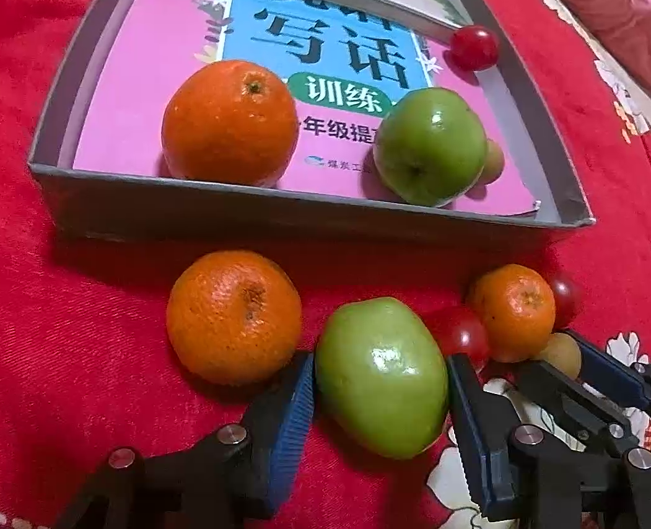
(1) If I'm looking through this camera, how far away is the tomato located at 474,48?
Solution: About 7.7 inches
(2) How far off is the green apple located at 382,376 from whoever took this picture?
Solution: About 4.0 inches
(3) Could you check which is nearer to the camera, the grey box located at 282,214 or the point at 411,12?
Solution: The grey box located at 282,214
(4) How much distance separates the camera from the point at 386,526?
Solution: About 4.4 inches
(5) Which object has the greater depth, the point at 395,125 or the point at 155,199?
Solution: The point at 395,125
